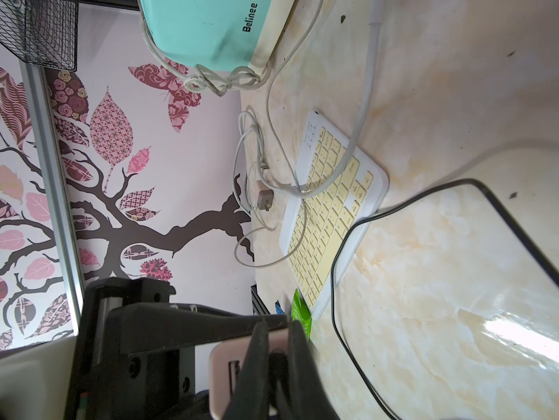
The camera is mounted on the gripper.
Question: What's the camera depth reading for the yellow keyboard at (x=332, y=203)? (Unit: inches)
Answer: 11.2 in

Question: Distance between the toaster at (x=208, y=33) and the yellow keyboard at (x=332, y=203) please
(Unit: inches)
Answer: 11.1 in

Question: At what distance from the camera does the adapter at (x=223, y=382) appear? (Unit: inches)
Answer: 3.8 in

